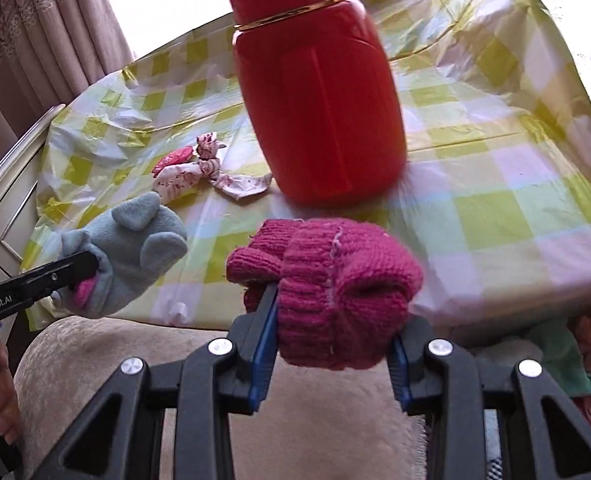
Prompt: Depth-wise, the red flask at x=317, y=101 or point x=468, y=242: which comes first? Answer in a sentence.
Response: The red flask at x=317, y=101 and point x=468, y=242 differ in depth, and the closer of them is the red flask at x=317, y=101.

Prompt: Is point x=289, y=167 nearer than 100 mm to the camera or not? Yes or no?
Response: no

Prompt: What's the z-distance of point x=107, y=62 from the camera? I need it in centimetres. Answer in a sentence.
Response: The distance from the camera to point x=107, y=62 is 57.0 cm.

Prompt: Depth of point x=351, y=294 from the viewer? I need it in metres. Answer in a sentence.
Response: From the viewpoint of this photo, point x=351, y=294 is 0.094 m away.

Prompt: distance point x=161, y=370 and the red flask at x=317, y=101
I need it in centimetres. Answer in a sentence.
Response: A string stretched from point x=161, y=370 to the red flask at x=317, y=101 would measure 15.8 cm.

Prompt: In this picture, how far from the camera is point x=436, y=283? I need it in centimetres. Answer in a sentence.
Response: Point x=436, y=283 has a depth from the camera of 19.4 cm.

